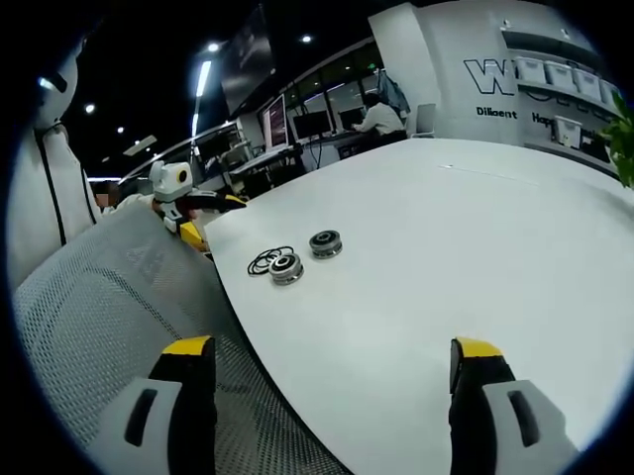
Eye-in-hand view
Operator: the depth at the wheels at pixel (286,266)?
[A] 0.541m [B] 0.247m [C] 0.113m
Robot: B
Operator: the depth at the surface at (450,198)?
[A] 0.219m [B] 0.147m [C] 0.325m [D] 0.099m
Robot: C
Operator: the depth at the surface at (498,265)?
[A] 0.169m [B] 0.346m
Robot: A
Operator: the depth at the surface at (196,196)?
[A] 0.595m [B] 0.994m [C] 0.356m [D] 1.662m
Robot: C
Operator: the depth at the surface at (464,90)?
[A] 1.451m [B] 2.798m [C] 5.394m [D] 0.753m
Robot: A
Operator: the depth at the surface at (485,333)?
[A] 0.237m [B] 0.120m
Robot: B
